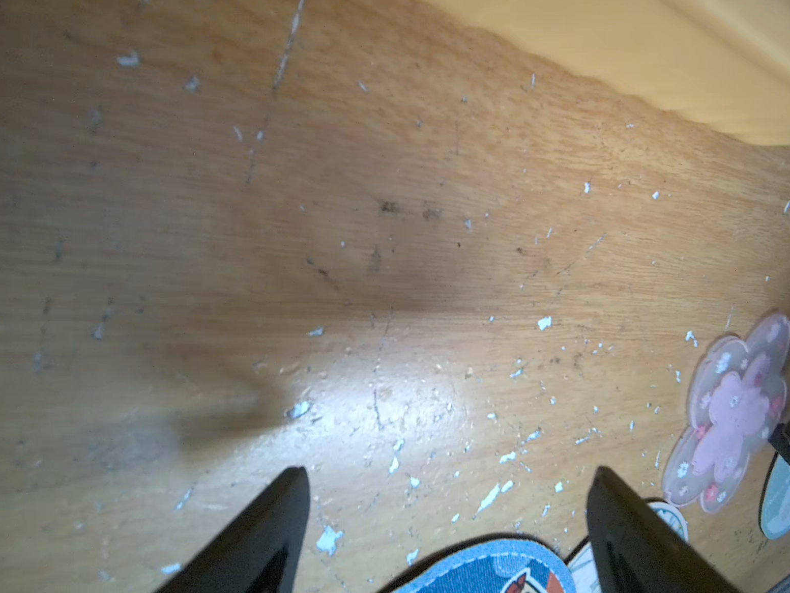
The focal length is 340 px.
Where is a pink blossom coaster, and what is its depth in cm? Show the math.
Location: (739, 392)
Opposite edges: (703, 509), (760, 321)
Apparent span = √((760 - 703)² + (509 - 321)²) = 196 px
True span ≈ 14.8 cm
Distance from the camera = focal length · true span / apparent span = 340 · 14.8 / 196 = 25.7 cm
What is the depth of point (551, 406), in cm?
16.6
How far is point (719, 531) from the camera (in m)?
0.299
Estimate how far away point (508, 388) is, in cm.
15.1
